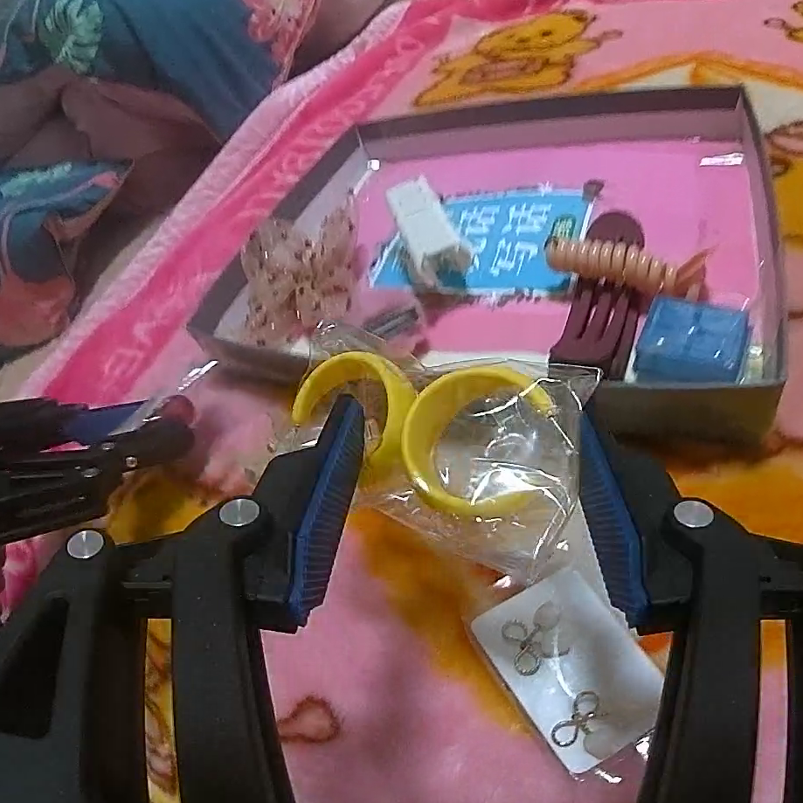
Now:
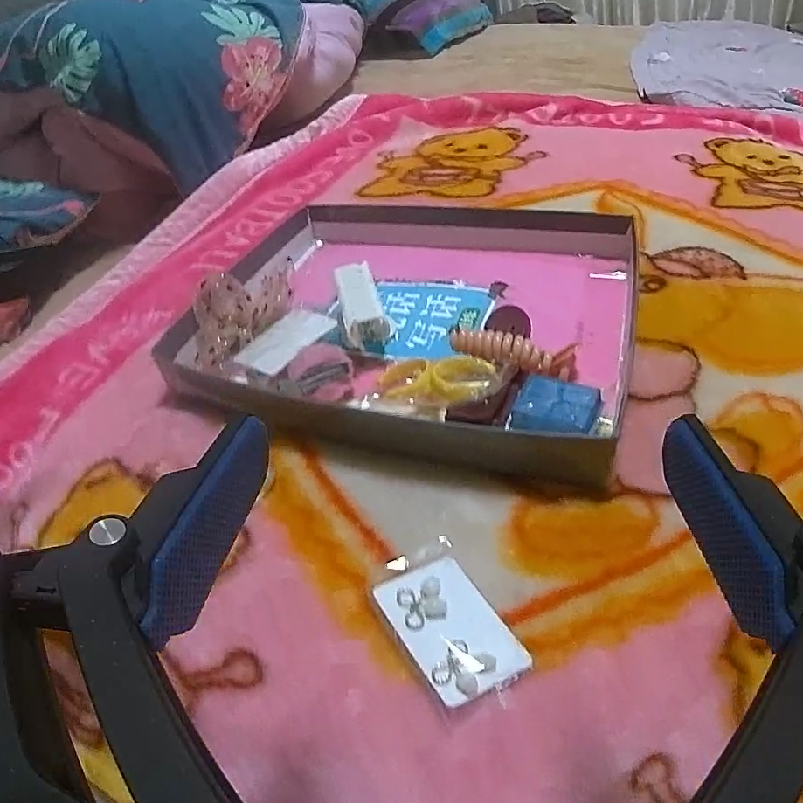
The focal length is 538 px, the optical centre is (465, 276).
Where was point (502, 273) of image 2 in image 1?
[596, 170]
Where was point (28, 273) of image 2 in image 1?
[67, 259]
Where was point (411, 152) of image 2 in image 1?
[468, 51]
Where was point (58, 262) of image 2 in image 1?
[98, 243]
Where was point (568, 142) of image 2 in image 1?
[642, 18]
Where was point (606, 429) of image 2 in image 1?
[757, 363]
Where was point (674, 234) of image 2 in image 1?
[785, 106]
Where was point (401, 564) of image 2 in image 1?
[508, 583]
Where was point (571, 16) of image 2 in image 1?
out of view
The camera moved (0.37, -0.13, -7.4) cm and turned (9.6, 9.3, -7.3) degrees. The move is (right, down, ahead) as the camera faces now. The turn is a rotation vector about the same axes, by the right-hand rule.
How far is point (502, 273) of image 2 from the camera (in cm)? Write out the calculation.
Match in image 1: (596, 170)
Lens distortion: small
Corrected for the turn = (596, 170) rotated by (-9.6, -9.3, 7.3) degrees = (511, 274)
Parallax in x = 511 - 502 = 9 px, too small to triangulate
Estimated depth ≈ 42.5 cm
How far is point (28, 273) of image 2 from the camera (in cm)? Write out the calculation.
Match in image 1: (67, 259)
Lens distortion: too large to triangulate
Estimated depth ≈ 47.0 cm
